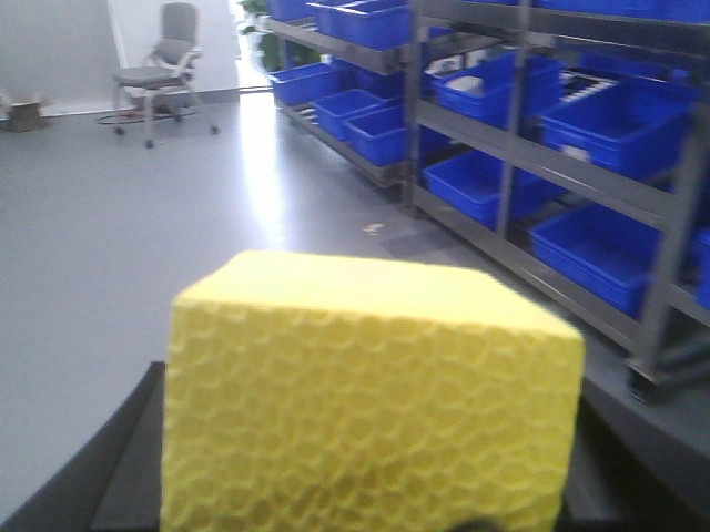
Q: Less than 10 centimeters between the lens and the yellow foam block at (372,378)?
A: yes
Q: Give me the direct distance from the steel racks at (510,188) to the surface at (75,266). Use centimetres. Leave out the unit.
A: 170
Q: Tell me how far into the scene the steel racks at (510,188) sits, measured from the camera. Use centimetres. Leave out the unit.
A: 188
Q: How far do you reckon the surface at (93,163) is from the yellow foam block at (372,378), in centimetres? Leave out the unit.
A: 361
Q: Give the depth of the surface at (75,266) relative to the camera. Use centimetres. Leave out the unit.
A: 221
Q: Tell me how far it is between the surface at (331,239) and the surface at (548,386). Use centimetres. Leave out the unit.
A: 230
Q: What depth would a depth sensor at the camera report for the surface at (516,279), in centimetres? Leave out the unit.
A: 204
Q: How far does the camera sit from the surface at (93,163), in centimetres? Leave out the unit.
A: 329
